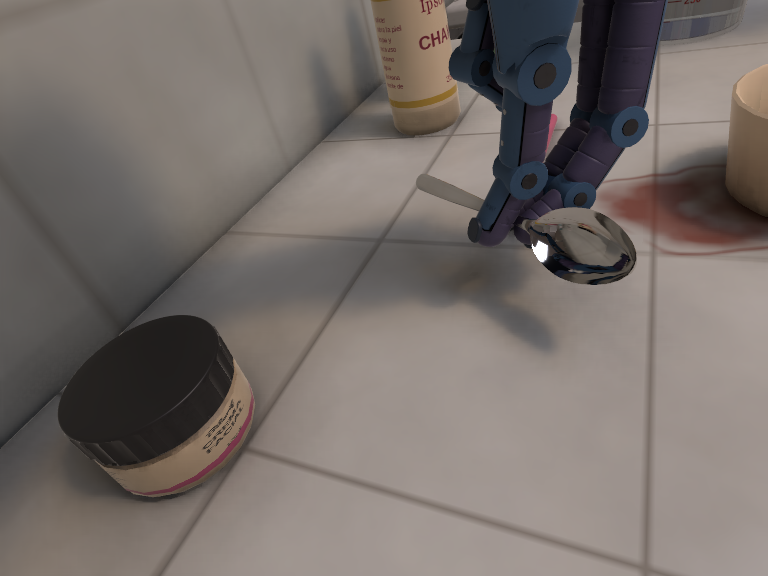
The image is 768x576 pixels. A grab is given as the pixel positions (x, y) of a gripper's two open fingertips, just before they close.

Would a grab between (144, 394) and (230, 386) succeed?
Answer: No

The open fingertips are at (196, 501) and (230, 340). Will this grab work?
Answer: Yes

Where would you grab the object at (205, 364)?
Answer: [[79, 493], [259, 354]]

